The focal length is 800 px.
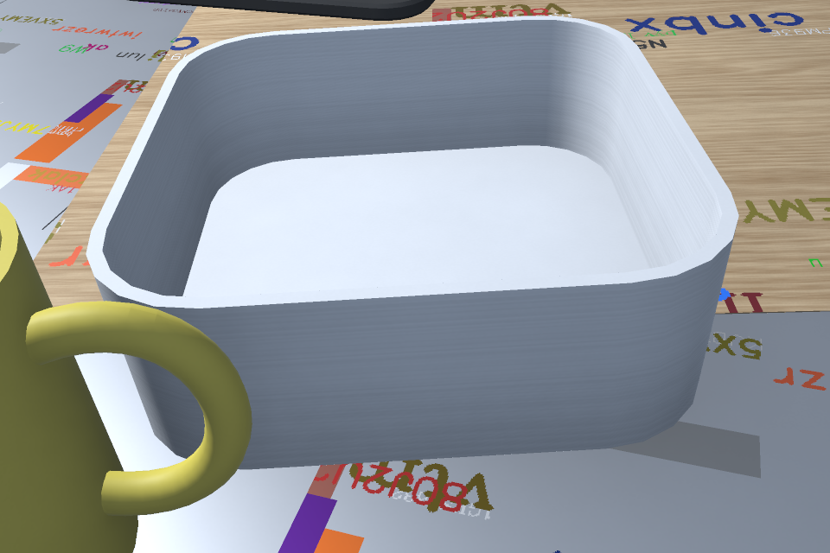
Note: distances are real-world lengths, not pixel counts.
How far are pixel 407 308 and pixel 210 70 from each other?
0.164 m

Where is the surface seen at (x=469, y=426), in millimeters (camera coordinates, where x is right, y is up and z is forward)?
(14, -39, 207)

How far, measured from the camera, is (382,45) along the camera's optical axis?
0.309 metres

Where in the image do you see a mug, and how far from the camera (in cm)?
[67, 429], 16.6 cm

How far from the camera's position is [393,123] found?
1.084 ft

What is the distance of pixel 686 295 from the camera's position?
0.615 feet

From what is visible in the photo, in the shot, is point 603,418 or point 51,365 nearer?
point 51,365

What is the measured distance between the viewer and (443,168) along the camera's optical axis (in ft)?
1.074

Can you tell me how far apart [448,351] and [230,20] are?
35.6 cm

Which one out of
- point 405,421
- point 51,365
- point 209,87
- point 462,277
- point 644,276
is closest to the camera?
point 51,365

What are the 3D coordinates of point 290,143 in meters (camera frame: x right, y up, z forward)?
(-0.052, 0.055, 0.334)

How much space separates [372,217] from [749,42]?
0.243m

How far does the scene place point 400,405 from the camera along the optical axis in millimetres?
202

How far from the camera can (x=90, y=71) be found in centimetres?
43.1

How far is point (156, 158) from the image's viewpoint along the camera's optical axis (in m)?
0.250

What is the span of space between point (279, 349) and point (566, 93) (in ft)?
0.602

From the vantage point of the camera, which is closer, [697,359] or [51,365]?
[51,365]

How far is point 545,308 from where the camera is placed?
183 millimetres
